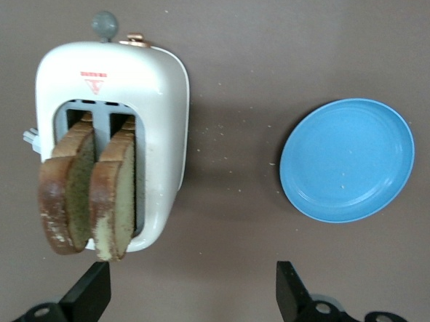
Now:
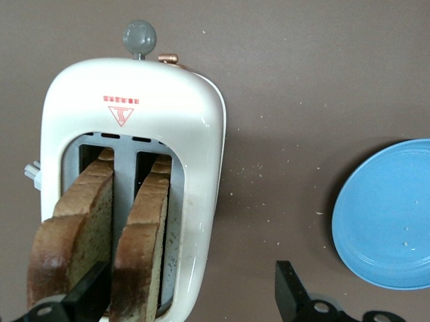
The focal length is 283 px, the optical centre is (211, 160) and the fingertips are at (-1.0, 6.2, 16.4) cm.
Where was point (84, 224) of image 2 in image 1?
[72, 162]
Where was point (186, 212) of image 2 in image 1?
[148, 157]
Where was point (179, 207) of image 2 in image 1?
[143, 153]
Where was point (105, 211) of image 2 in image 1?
[88, 157]
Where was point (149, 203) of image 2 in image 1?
[115, 148]
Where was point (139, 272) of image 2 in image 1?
[106, 189]
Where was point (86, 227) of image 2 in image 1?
[74, 165]
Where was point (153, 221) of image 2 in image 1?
[117, 159]
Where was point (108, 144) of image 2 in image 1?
[88, 108]
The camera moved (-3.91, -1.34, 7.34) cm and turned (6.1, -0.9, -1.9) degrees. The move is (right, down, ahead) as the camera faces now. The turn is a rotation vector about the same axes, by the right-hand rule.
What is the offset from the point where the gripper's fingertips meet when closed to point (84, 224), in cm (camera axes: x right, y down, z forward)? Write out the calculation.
Same point in image 1: (72, 162)
Lens distortion: small
With the camera's turn undone = (72, 162) rotated by (-6.1, 0.9, 1.9) degrees = (76, 188)
Parallax in y = 188 - 224 = -36 px
Pixels from centre = 188 - 160 = 28 px
Depth = (focal length × move down - pixels from centre × move ahead) / parallax = (283 × (-1.34) - 28 × 7.34) / (-36) = (-379.22 - 205.52) / (-36) = -584.74 / (-36) = 16.2 cm
Right of the camera = (x - centre x) × depth / focal length = (84 - 211) × 16.2 / 283 = -7.3 cm
Down from the camera = (y - centre y) × depth / focal length = (224 - 160) × 16.2 / 283 = 3.7 cm
From the fingertips = (right, down, depth) - fingertips = (-7.3, 3.7, 16.2) - (-1.0, 6.2, 16.4) = (-6.3, -2.5, -0.2) cm
If I closed now, would that point be between the fingertips? no
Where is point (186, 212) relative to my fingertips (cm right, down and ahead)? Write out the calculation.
Same point in image 1: (148, 157)
Lens distortion: small
With the camera's turn undone = (148, 157) rotated by (-6.1, 0.9, 1.9) degrees = (152, 185)
Parallax in x = 152 - 186 = -34 px
Pixels from centre = 152 - 211 = -59 px
Depth = (focal length × move right - pixels from centre × move ahead) / parallax = (283 × (-3.91) - (-59) × 7.34) / (-34) = (-1106.53 - (-433.06)) / (-34) = -673.47 / (-34) = 19.8 cm
Right of the camera = (x - centre x) × depth / focal length = (186 - 211) × 19.8 / 283 = -1.7 cm
Down from the camera = (y - centre y) × depth / focal length = (212 - 160) × 19.8 / 283 = 3.6 cm
From the fingertips = (right, down, depth) - fingertips = (-1.7, 3.6, 19.8) - (-1.0, 6.2, 16.4) = (-0.7, -2.6, 3.4) cm
If I closed now, would that point be between the fingertips? no
